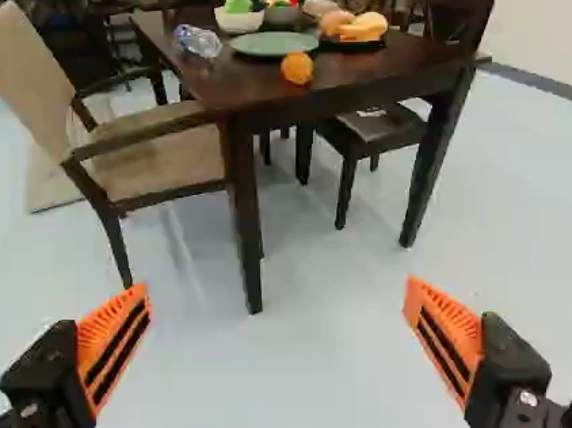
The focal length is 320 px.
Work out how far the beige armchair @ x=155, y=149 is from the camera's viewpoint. 1012 mm
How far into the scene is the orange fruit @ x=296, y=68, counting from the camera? 702 mm
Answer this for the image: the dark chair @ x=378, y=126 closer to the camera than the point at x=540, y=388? No
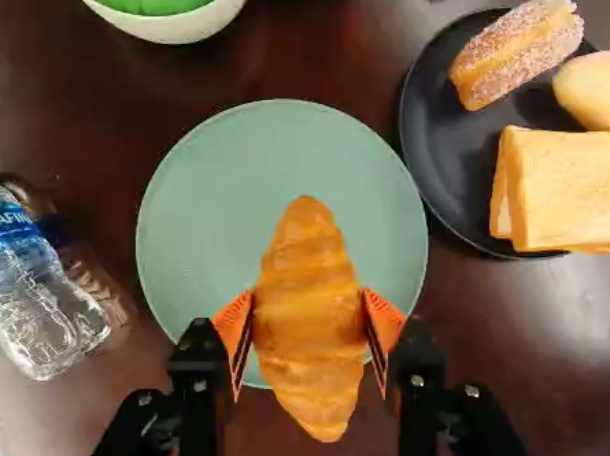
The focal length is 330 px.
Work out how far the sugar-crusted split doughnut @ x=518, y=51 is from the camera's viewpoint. 284 mm
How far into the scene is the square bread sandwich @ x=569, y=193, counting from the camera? 285 mm
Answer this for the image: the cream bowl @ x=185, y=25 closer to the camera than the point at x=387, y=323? No
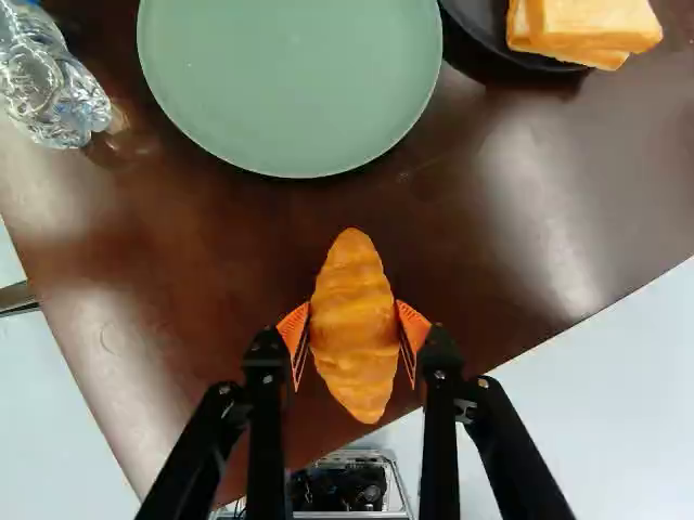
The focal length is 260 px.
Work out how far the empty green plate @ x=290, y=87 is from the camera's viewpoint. 225 mm
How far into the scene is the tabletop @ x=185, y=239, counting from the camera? 224 mm
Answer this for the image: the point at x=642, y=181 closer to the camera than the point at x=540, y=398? Yes
